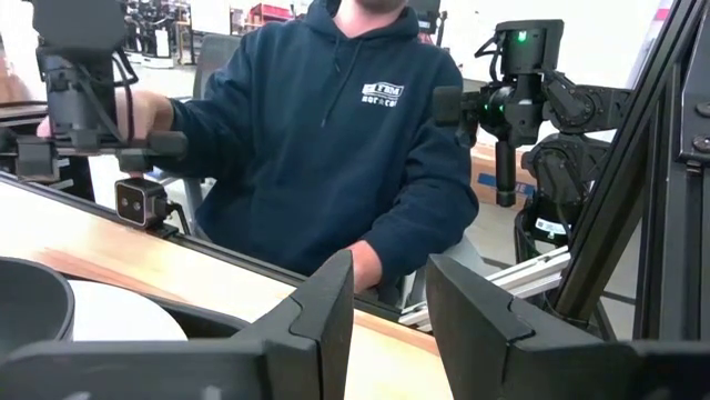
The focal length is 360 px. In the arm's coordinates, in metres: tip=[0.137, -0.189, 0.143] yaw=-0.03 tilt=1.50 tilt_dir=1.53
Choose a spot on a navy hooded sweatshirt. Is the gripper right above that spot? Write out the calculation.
Navy hooded sweatshirt: at (334, 133)
Going straight down, the gripper lands: below the image
Offset right in the image ≈ -0.037 m
Offset up in the image ≈ 0.398 m
Image right, in the arm's axes = (cos(yaw), sin(yaw)) = (cos(-0.03), sin(-0.03)) = (1.000, -0.030)
Image up, in the arm's axes = (-sin(yaw), cos(yaw)) = (0.030, 1.000)
Move = offset right × image right + offset up × image up = -0.037 × (1.000, -0.030) + 0.398 × (0.030, 1.000) = (-0.025, 0.399) m
Target = tip + move = (0.137, -0.189) + (-0.025, 0.399) = (0.112, 0.210) m
Distance to move = √((-0.025)² + 0.399²) = 0.400 m
Lined up (within 0.02 m)? 0.400 ≥ 0.02, so no
